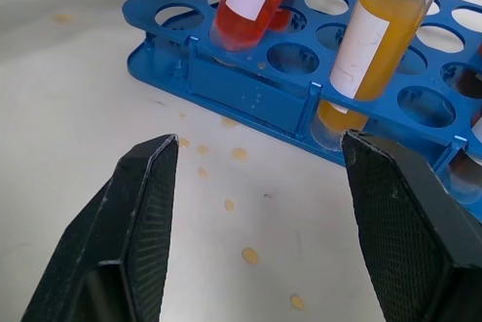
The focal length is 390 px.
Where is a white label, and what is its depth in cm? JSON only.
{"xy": [365, 31], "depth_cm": 16.1}
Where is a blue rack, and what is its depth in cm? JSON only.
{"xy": [270, 87], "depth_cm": 20.1}
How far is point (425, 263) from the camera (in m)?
0.062
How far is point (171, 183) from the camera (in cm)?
9.2
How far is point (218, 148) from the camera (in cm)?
22.2
